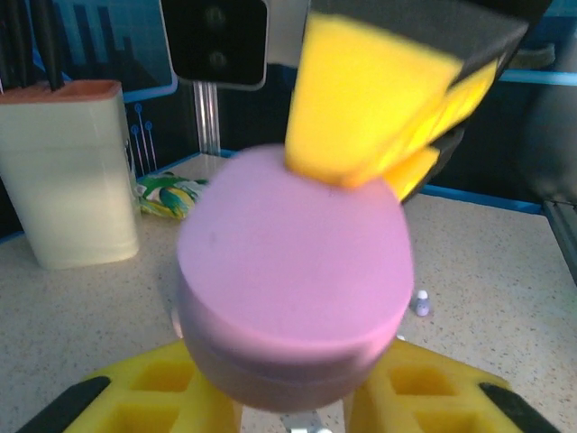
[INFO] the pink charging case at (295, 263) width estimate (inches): 1.4
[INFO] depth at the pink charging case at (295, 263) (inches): 2.2
